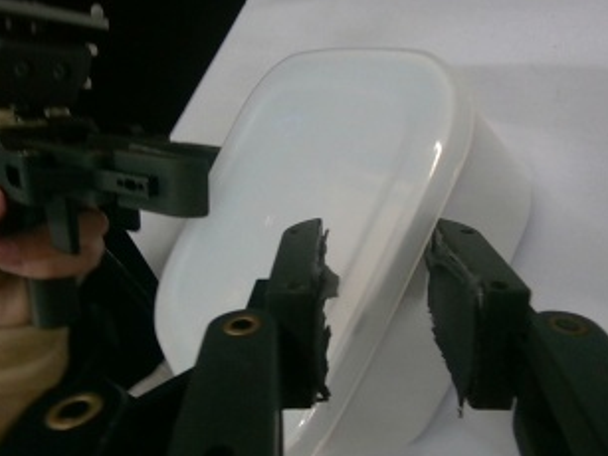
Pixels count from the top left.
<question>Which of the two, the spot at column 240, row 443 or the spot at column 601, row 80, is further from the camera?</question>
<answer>The spot at column 601, row 80</answer>
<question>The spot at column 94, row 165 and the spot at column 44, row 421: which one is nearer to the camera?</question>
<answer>The spot at column 44, row 421</answer>
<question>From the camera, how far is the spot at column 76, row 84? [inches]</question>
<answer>9.5 inches</answer>
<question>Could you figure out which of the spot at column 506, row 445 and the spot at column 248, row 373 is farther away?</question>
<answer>The spot at column 506, row 445</answer>
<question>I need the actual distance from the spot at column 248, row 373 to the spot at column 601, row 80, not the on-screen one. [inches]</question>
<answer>6.2 inches</answer>
